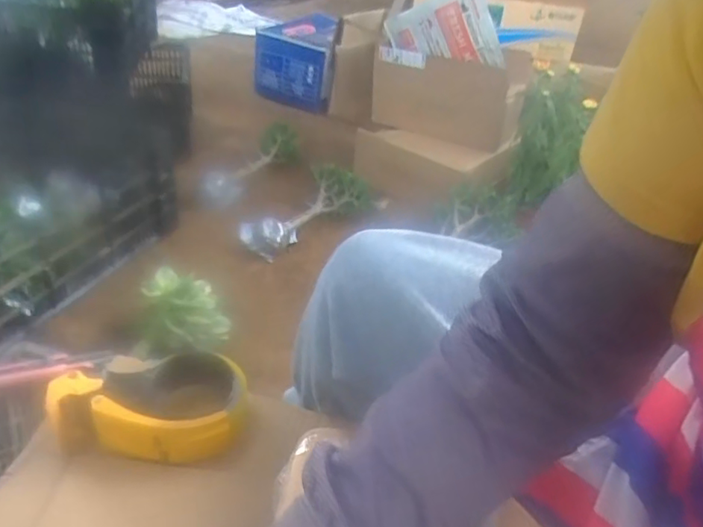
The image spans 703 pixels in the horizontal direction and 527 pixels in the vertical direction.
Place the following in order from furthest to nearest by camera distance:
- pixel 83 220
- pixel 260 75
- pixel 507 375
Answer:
pixel 260 75 → pixel 83 220 → pixel 507 375

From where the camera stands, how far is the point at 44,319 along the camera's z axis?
1.04m

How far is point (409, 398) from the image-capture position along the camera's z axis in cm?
33.0

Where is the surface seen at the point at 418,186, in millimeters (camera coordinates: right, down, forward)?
(179, -207, 1555)

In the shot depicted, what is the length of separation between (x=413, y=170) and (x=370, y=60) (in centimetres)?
66.1

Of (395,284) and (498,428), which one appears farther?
(395,284)

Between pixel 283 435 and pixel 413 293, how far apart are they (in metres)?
0.22

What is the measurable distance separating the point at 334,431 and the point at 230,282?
3.050ft

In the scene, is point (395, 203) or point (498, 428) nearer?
point (498, 428)

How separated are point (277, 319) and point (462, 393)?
1156 millimetres

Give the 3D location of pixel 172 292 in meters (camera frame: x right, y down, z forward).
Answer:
(-0.308, 0.051, 0.998)

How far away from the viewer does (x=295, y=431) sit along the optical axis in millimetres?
594

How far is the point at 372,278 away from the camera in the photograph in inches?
19.08

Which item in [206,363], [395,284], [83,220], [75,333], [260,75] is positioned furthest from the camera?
[260,75]

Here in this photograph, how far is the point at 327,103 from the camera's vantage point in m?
2.22

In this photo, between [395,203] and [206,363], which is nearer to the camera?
[206,363]

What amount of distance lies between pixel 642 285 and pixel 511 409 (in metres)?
0.09

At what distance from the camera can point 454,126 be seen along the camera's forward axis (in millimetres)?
1572

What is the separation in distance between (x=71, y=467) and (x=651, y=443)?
0.47 metres

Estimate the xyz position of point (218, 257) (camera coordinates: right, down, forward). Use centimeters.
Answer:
(-30.5, -1.5, 133.0)

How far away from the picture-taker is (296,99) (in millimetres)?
2200

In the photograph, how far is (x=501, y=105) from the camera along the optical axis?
5.163ft

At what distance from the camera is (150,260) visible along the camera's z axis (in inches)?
49.54
